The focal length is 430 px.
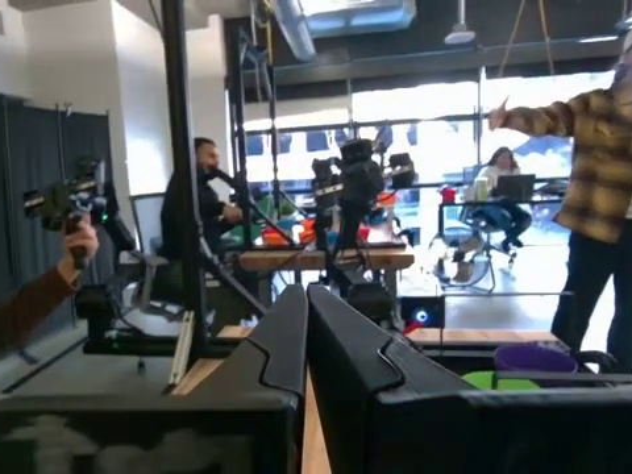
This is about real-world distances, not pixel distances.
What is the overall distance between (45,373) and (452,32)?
4.833 meters

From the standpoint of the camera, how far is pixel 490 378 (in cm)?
69.3

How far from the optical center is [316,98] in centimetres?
472.1

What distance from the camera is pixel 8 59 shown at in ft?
10.028

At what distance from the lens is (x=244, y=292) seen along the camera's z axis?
0.877 metres

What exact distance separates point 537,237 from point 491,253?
44.7 cm

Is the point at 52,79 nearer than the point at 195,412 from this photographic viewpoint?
No

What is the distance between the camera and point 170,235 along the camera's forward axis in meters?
2.512

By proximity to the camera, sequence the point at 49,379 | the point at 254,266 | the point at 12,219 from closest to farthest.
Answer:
the point at 254,266, the point at 49,379, the point at 12,219

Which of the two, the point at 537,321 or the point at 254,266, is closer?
the point at 254,266

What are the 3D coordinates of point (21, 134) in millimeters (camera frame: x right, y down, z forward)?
(-2114, -735, 2857)

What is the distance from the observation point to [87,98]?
3.450m

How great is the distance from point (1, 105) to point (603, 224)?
362.6 cm

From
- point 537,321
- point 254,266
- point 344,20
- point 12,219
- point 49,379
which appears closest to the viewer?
point 254,266

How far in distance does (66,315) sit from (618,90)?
3951mm

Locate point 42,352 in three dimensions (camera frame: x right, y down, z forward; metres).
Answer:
(-2.015, 0.852, 2.958)

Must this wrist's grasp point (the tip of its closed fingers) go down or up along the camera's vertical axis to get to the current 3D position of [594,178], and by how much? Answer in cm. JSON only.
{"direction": "up", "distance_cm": 28.2}

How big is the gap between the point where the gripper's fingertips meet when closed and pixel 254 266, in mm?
1856

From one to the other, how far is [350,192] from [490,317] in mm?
2905

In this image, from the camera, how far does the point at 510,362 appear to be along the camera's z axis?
31.01 inches

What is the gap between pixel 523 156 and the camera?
14.828 ft

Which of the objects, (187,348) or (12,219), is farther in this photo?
(12,219)

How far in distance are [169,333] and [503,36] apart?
15.958 feet

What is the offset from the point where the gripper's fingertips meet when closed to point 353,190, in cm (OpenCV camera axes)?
(6.3, -9.9, 64.1)

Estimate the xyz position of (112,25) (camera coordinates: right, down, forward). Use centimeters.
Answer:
(-170.2, -177.1, 339.5)

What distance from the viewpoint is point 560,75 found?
4644mm

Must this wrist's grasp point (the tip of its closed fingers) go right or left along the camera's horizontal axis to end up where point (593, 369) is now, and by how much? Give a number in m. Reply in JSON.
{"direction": "right", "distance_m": 0.498}
